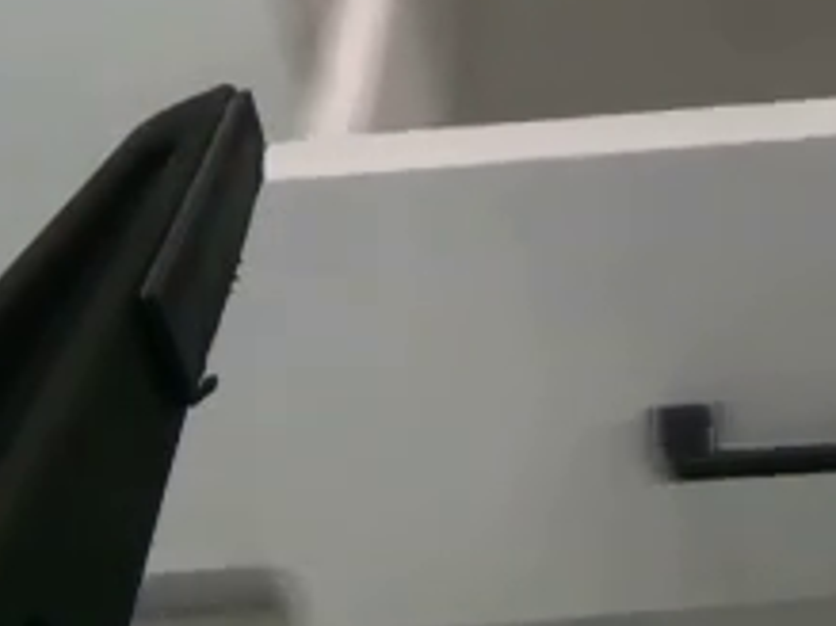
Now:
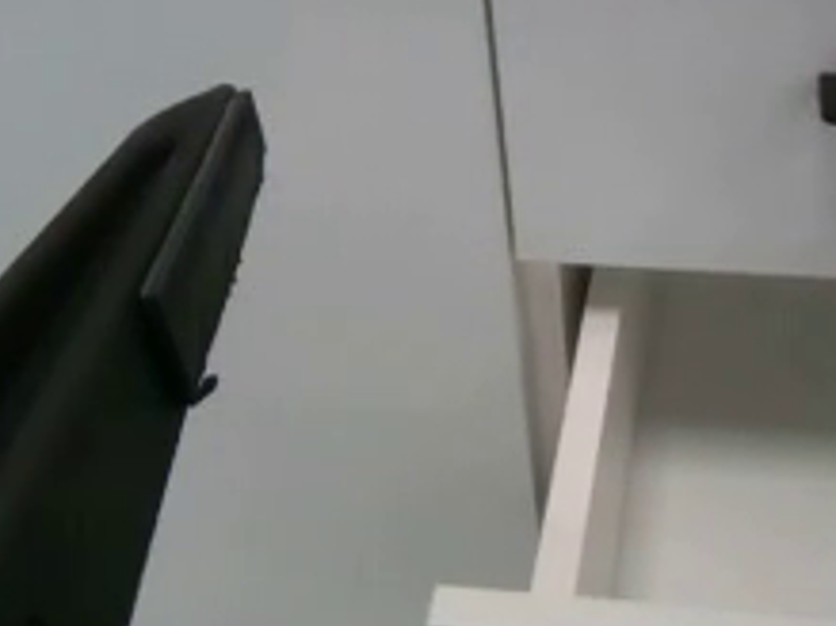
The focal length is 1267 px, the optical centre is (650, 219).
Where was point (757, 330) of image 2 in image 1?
[589, 46]
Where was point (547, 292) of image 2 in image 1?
out of view
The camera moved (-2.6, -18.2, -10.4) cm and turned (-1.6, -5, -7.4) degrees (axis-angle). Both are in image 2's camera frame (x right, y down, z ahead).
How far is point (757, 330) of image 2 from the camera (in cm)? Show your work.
In image 1: (589, 46)
Lens distortion: small
With the camera's turn undone = (589, 46) rotated by (1.6, 5, 7.4) degrees = (725, 11)
Parallax in y = 11 - 330 = -319 px
Pixels from centre = 11 - 219 = -208 px
Depth = (focal length * move down - pixels from centre * move ahead) / parallax = (1267 * (-18.2) - (-208) * (-10.4)) / (-319) = (-23059.4 - 2163.2) / (-319) = -25222.6 / (-319) = 79.1 cm
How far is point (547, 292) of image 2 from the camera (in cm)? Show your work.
In image 1: out of view, so can't triangulate
Depth by eye: about 61.6 cm
